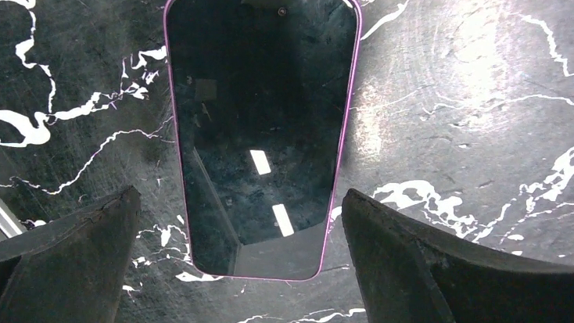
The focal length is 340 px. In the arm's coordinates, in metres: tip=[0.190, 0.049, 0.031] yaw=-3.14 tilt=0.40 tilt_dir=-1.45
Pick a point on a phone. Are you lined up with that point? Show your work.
Phone: pixel (263, 41)
Going straight down, the gripper lands at: (240, 183)
Error right in the image ≈ 0.009 m
Error up in the image ≈ 0.065 m
Image right, in the arm's axes = (cos(yaw), sin(yaw)) = (cos(-3.14), sin(-3.14)) = (-1.000, -0.002)
Image up, in the arm's axes = (-sin(yaw), cos(yaw)) = (0.002, -1.000)
Move = error right × image right + error up × image up = 0.009 × (-1.000, -0.002) + 0.065 × (0.002, -1.000) = (-0.009, -0.065) m
New position = tip + move = (0.190, 0.049) + (-0.009, -0.065) = (0.181, -0.016) m
Length of the move = √((-0.009)² + (-0.065)²) = 0.066 m
Lined up (within 0.02 m)? 0.066 ≥ 0.02, so no
